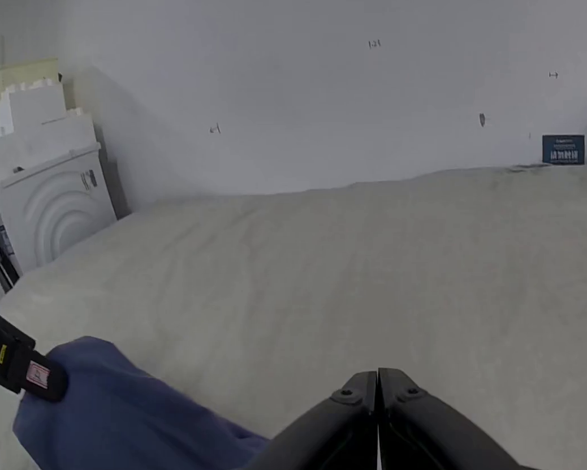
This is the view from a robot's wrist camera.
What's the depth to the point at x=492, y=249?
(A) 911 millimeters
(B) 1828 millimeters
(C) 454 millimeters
(C) 454 millimeters
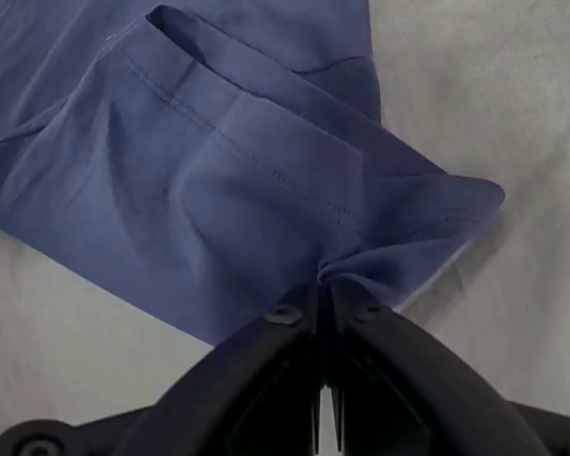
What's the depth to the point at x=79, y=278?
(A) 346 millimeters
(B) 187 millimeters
(B) 187 millimeters
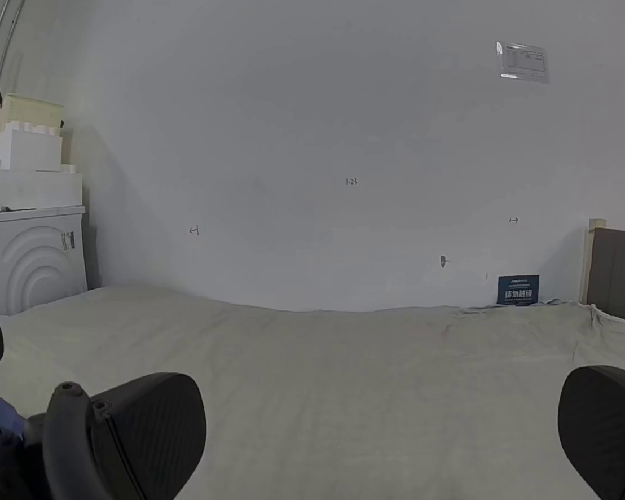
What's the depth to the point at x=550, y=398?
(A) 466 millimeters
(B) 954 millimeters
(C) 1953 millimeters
(A) 466 millimeters
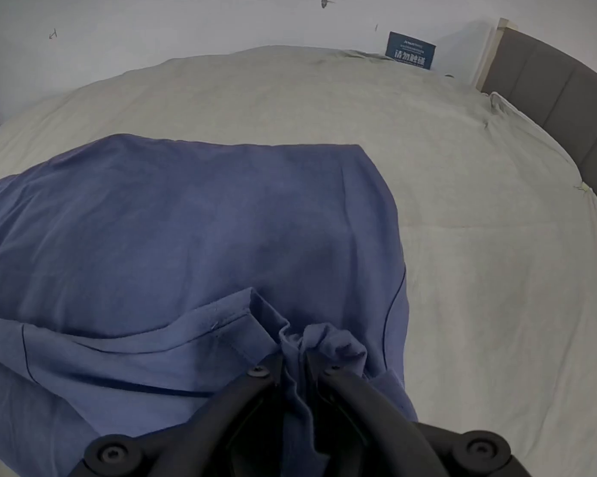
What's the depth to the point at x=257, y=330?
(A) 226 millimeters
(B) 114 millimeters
(B) 114 millimeters
